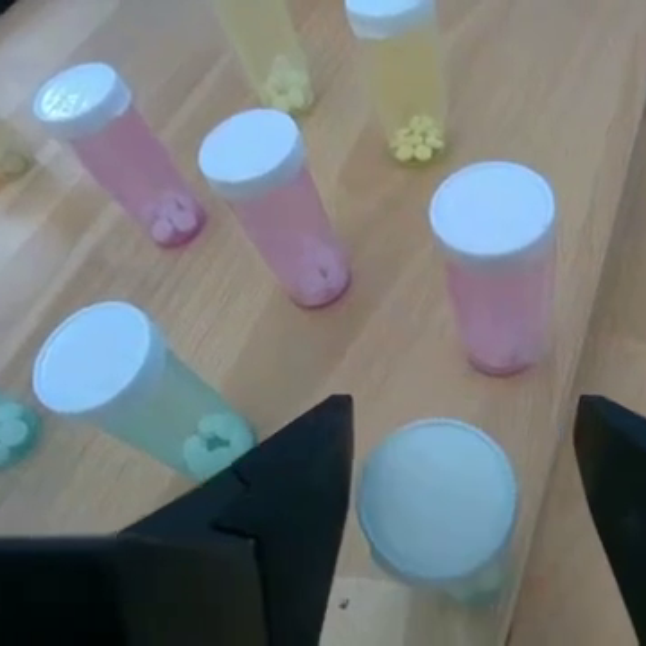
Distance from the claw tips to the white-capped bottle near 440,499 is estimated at 0.7 in.
